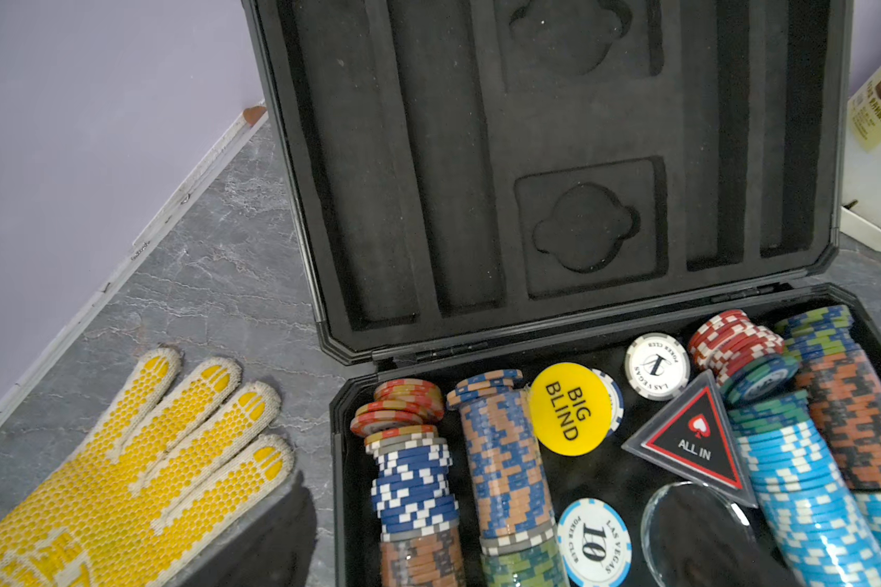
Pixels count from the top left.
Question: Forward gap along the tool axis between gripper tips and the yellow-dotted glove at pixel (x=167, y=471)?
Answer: 0.088m

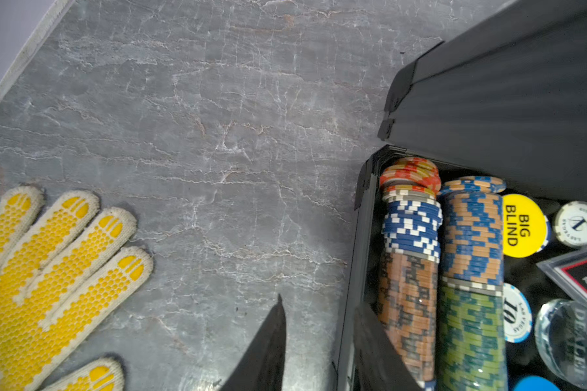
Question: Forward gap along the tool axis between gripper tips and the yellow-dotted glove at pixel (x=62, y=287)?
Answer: 0.055m

